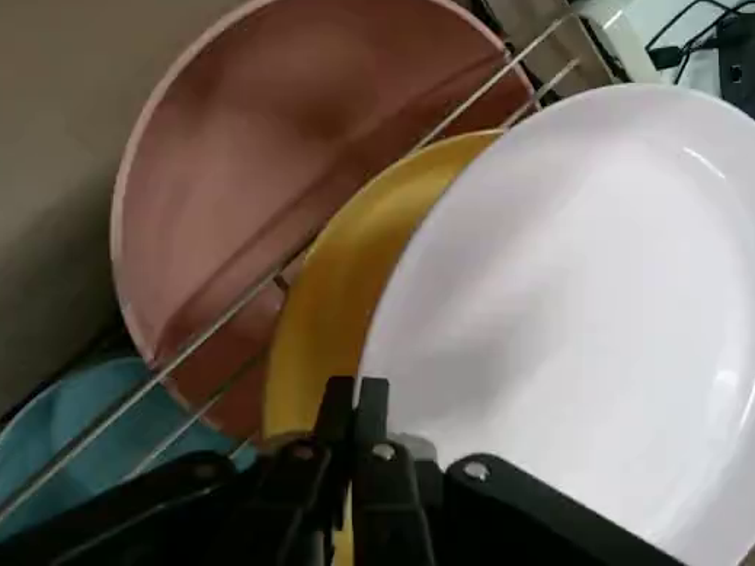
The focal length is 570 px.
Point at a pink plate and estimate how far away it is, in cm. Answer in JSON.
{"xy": [605, 320], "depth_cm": 19.3}
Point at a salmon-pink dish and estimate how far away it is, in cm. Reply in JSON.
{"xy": [287, 146], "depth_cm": 31.9}
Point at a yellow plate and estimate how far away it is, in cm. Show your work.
Position in the image: (345, 262)
Edges: (262, 426), (435, 143)
Size in the image = √((435 − 262)² + (426 − 143)²) = 332 px
Physical size ≈ 10.7 cm
Distance from the camera = focal length × physical size ÷ size in the image = 570 × 10.7 ÷ 332 = 18.4 cm
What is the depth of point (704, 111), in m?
0.17
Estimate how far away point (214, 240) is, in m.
0.30
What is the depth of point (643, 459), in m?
0.20
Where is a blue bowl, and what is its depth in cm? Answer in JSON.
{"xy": [85, 400], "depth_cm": 26.8}
